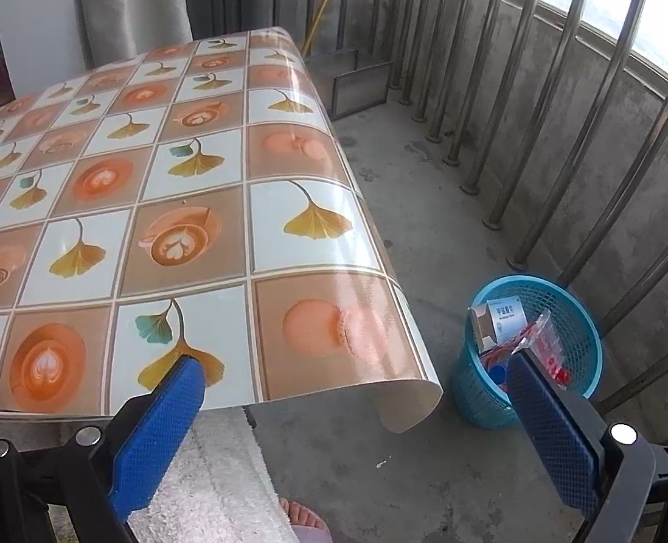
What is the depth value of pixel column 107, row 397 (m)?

Roughly 0.187 metres.

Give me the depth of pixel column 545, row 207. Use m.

It's 0.818 metres away.

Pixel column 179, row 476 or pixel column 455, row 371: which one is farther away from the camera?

It's pixel column 455, row 371.

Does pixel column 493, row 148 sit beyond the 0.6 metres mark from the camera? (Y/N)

Y

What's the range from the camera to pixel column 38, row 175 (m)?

I'd estimate 0.316 metres.

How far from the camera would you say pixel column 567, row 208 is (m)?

About 0.801 metres.

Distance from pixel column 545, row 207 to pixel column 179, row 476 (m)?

The distance is about 0.920 metres.

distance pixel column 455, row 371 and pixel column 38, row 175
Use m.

0.723 metres

